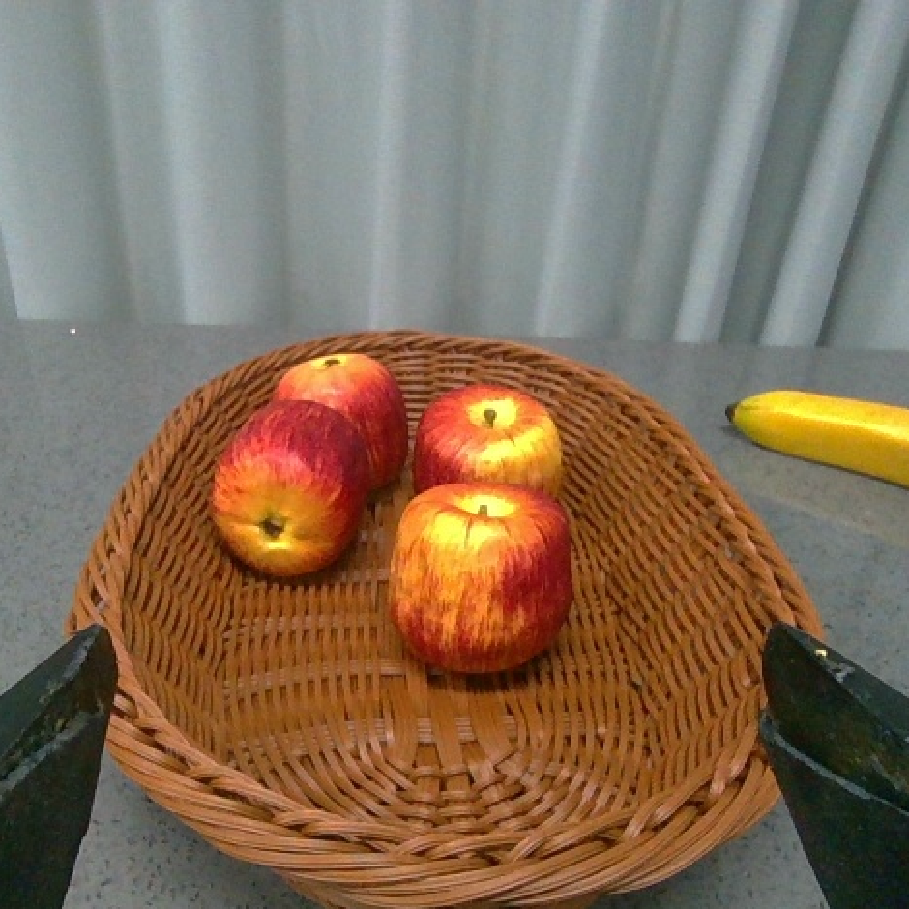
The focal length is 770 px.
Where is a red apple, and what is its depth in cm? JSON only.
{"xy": [480, 581], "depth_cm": 25.6}
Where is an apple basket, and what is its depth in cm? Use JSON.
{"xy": [416, 793], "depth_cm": 24.5}
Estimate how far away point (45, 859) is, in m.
0.08
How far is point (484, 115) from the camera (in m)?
0.60
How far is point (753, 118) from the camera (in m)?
0.57
